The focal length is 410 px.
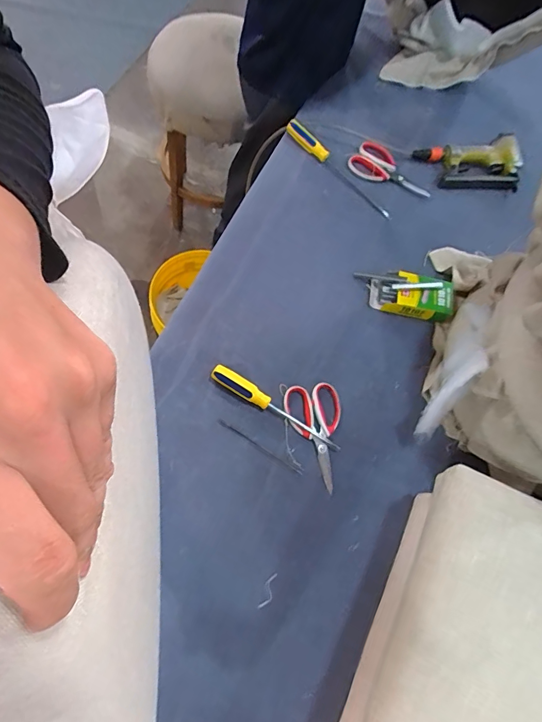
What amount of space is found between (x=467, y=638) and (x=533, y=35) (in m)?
1.132

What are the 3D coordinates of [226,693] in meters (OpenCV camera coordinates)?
(-0.064, 0.477, 0.544)

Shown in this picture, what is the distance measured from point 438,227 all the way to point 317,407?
52.8 centimetres

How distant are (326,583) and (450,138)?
1.110m

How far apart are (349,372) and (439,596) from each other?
1.322 ft

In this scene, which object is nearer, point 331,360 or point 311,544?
point 311,544

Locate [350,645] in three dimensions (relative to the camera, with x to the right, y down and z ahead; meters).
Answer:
(0.117, 0.423, 0.585)

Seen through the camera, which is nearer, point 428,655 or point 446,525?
point 428,655

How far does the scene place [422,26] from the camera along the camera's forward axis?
1.110 m

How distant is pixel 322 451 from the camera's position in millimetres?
700

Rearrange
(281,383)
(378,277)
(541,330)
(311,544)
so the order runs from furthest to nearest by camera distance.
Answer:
(378,277)
(281,383)
(311,544)
(541,330)

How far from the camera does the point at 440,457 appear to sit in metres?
0.737

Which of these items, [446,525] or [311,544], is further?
[311,544]

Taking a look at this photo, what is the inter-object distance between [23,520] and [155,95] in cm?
160.3

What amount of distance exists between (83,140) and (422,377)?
65.6 centimetres

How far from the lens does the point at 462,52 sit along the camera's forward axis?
1114mm

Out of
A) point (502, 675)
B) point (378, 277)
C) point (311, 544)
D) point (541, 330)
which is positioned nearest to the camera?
point (502, 675)

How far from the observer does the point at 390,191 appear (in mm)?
972

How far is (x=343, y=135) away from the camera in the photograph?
0.987 metres

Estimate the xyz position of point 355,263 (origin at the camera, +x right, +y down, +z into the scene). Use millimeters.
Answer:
(174, -201, 907)

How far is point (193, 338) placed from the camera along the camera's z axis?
74.4 centimetres

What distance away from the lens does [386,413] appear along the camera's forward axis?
76.3cm

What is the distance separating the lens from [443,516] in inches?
20.74
